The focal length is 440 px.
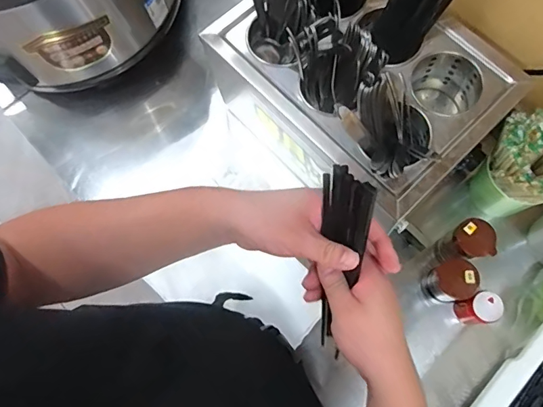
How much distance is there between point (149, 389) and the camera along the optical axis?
0.33 metres

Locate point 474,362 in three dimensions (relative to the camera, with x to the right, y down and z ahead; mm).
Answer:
(346, 270, 734)

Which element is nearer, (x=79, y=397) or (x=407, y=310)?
(x=79, y=397)

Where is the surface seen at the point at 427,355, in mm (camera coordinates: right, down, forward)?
(291, 284, 809)

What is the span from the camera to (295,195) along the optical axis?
40.1cm

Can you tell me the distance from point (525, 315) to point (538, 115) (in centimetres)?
32.7

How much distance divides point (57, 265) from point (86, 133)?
71.5 cm

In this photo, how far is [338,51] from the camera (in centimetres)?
61.8

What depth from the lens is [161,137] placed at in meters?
1.06

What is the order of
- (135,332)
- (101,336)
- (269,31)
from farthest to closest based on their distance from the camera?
(269,31), (135,332), (101,336)

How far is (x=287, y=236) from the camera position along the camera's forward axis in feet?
1.29

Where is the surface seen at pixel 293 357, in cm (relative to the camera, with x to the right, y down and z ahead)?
(2.5, 17.2, 49.5)

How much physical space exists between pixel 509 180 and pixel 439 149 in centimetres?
11.3

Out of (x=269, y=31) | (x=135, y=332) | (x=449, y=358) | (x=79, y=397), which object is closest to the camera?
(x=79, y=397)

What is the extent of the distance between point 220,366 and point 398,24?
535 mm

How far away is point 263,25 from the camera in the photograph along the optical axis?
2.256 feet

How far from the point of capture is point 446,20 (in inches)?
26.41

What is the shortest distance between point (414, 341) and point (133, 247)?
619 millimetres

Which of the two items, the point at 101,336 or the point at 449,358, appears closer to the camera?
the point at 101,336

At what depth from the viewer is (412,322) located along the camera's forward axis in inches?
33.22

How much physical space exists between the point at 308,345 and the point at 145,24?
0.65m

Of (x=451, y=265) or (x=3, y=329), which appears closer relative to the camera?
(x=3, y=329)

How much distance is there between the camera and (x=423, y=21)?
2.023 ft
